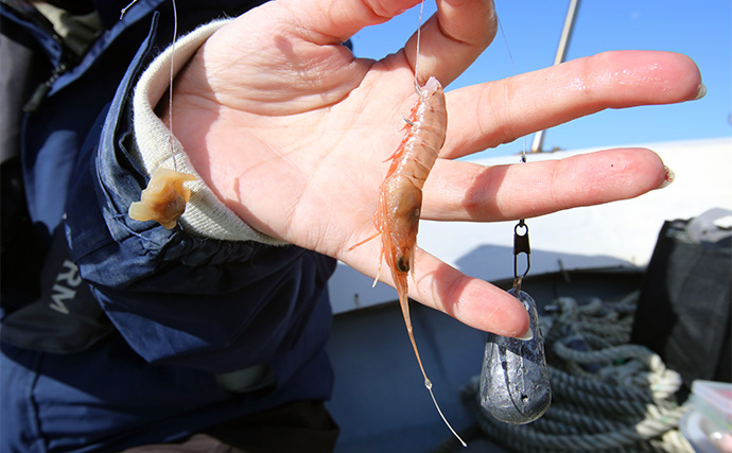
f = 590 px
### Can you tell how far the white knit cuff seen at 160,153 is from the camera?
24.7 cm.

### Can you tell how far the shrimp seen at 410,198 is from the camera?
20.7 cm.

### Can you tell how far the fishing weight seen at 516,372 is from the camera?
22.7 cm.

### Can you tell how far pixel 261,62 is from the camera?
25.8 cm.

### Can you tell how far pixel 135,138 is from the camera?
25.1 cm.

